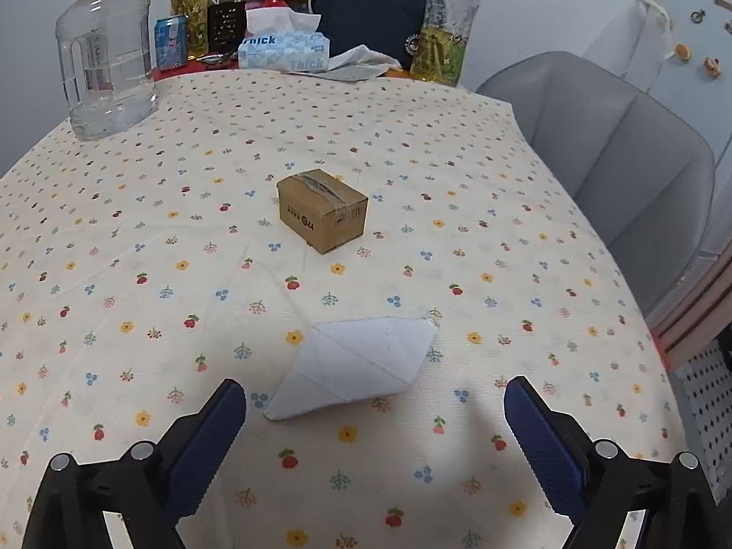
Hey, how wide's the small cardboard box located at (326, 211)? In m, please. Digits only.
0.038
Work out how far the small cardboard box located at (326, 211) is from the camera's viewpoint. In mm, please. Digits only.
166
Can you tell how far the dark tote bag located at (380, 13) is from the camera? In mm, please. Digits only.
434
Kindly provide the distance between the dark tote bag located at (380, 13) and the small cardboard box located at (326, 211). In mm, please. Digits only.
515
